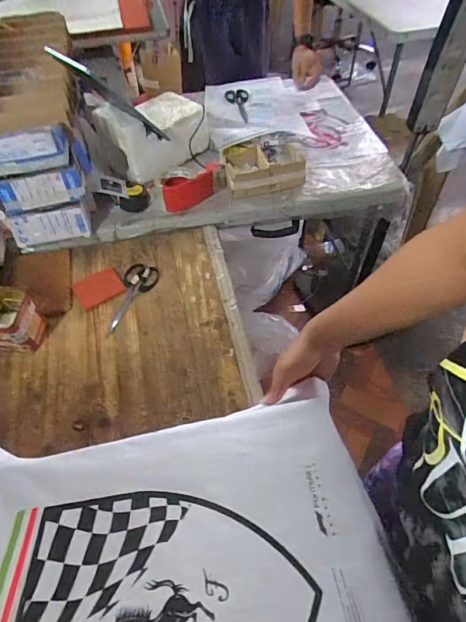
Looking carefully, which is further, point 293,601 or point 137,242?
point 137,242

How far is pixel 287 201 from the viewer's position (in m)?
1.010

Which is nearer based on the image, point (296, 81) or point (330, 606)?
point (330, 606)

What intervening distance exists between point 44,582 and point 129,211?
76.9 cm

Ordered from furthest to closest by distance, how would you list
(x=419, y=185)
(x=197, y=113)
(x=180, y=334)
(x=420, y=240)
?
1. (x=419, y=185)
2. (x=197, y=113)
3. (x=180, y=334)
4. (x=420, y=240)

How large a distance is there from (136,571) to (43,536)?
0.115m

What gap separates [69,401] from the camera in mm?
704

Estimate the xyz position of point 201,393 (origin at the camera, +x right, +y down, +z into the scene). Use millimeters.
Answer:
(-55, 142, 720)

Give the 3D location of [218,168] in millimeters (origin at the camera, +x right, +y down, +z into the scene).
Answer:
(-35, -336, 1003)

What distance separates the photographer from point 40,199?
840 millimetres

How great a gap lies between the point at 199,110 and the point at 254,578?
1.002 m

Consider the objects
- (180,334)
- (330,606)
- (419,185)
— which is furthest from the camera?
(419,185)

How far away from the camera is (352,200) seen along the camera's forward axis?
3.401 ft

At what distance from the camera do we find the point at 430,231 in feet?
1.584

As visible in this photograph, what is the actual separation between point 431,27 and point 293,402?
1862 mm

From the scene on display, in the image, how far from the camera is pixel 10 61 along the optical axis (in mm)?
925

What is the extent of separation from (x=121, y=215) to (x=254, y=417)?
0.613 meters

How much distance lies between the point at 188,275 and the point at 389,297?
460 millimetres

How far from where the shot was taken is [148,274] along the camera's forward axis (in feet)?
2.911

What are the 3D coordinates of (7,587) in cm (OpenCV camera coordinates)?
(-24.0, 29.3, 42.9)

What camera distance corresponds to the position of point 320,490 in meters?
0.489

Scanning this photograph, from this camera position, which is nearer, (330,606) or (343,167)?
(330,606)

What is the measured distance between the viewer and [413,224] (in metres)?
2.026
